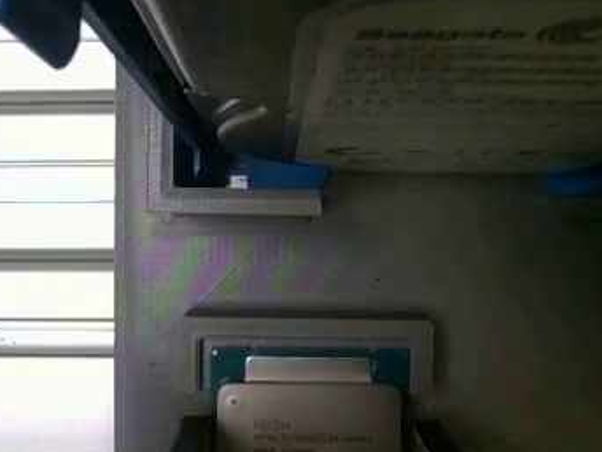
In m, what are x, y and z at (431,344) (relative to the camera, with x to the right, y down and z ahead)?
(0.029, 0.027, 0.157)

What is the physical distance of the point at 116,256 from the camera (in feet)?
0.54

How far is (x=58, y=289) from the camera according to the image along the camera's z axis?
0.17m

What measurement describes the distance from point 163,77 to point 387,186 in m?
0.10

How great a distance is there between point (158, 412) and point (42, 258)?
4.9cm

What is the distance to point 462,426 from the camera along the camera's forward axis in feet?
0.55

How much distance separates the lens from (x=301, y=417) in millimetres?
153

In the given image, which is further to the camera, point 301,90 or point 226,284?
point 226,284

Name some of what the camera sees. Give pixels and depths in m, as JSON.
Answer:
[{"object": "pale recessed holder", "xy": [305, 337], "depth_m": 0.157}]

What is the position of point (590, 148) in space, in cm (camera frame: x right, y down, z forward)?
(5.1, -1.4, 12.5)

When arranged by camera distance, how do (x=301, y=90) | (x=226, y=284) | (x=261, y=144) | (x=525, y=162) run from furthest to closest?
(x=226, y=284), (x=525, y=162), (x=261, y=144), (x=301, y=90)

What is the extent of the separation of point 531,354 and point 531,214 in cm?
3.4

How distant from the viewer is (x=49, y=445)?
0.565ft

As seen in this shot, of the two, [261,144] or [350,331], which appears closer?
[261,144]

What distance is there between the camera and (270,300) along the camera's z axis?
0.17m

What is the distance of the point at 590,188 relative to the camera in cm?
16.1

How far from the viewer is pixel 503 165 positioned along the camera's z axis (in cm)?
14.8

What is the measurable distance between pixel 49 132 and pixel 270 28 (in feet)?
0.42
